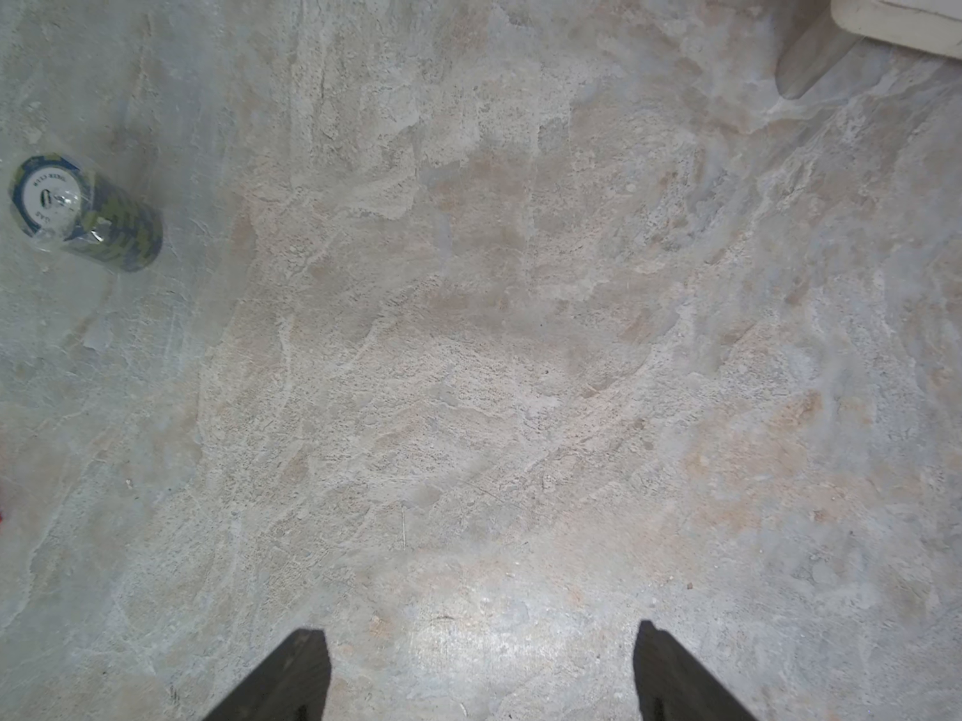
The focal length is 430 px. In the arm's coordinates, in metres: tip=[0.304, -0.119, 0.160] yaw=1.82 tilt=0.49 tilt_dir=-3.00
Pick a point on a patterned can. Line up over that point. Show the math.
Patterned can: pixel (87, 211)
Spot straight below the gripper: (470, 498)
Offset right in the image ≈ -0.173 m
Offset up in the image ≈ 0.134 m
Image right, in the arm's axes = (cos(yaw), sin(yaw)) = (cos(1.82), sin(1.82)) = (-0.247, 0.969)
Image up, in the arm's axes = (-sin(yaw), cos(yaw)) = (-0.969, -0.247)
Move = offset right · image right + offset up · image up = -0.173 · (-0.247, 0.969) + 0.134 · (-0.969, -0.247) = (-0.087, -0.201) m
Goal = tip + move = (0.304, -0.119) + (-0.087, -0.201) = (0.217, -0.320) m
Length of the move = √((-0.087)² + (-0.201)²) = 0.219 m
Lined up before moving (within 0.02 m)? 0.219 ≥ 0.02, so no
